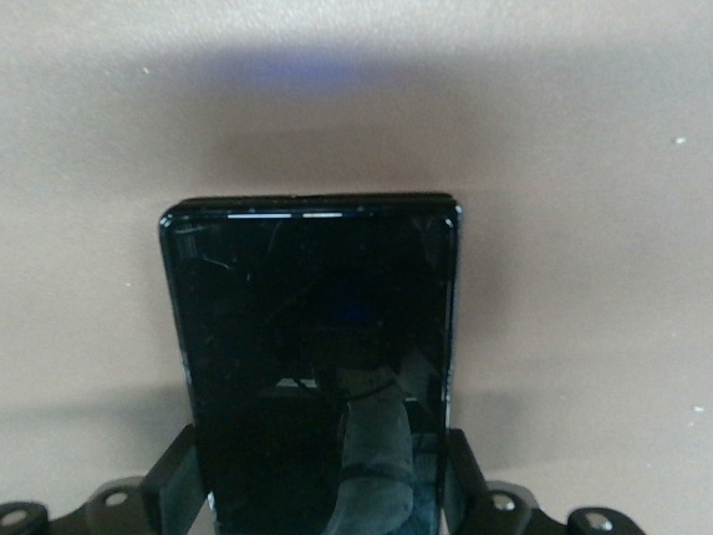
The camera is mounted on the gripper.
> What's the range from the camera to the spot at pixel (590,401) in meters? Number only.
0.146
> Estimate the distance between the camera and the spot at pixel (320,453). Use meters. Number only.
0.132
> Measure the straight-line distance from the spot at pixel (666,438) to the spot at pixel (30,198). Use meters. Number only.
0.197
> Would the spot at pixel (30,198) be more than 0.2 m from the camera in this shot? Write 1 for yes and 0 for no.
0
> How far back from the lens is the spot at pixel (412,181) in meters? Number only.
0.118
